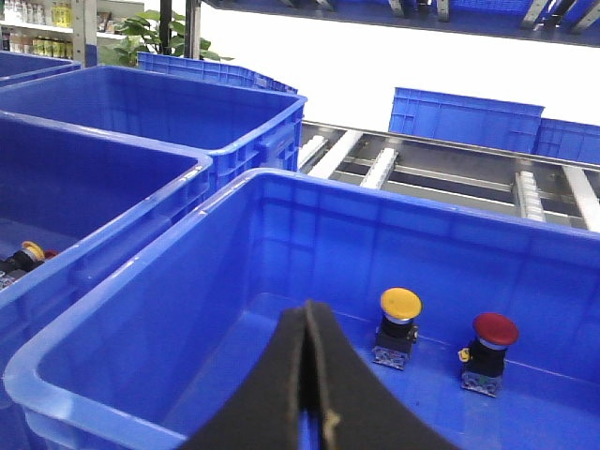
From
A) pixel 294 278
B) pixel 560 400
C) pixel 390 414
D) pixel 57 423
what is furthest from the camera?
pixel 294 278

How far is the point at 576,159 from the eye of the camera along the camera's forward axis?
120.5 cm

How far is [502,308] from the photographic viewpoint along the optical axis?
0.44m

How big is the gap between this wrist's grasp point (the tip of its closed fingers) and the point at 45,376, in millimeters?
196

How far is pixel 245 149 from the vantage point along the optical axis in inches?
21.88

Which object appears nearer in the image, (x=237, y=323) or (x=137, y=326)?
(x=137, y=326)

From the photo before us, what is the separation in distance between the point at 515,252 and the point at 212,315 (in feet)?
0.93

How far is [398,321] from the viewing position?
16.40 inches

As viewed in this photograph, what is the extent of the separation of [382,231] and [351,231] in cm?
3.2

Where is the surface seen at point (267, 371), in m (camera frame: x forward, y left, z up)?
(0.083, 0.007, -0.028)

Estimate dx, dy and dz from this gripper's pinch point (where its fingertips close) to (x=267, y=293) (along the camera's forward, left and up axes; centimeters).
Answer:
(41.7, 4.3, -6.0)

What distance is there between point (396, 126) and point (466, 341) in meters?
0.78

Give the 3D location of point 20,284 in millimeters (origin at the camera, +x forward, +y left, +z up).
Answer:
(288, 176, -43)

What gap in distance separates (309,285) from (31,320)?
0.28 metres

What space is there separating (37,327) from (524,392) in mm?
412

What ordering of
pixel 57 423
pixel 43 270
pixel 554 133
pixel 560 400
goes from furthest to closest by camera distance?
pixel 554 133, pixel 560 400, pixel 43 270, pixel 57 423

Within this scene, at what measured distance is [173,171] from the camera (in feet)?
1.65

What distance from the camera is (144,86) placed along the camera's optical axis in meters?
0.83

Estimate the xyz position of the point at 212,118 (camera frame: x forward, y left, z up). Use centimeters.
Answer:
(80.8, 16.0, 17.0)

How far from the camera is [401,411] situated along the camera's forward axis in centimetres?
7.1

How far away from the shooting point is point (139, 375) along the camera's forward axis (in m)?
0.34

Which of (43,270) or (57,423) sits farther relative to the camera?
(43,270)

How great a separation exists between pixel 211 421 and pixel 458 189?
97.5 centimetres

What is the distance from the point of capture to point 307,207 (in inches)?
18.45

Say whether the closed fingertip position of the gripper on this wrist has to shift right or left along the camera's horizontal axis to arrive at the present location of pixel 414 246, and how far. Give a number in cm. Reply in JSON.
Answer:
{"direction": "right", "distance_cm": 10.7}

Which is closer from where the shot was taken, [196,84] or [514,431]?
[514,431]

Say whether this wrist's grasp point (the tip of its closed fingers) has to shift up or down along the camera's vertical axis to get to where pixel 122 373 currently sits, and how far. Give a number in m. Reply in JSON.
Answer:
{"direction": "down", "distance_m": 0.075}
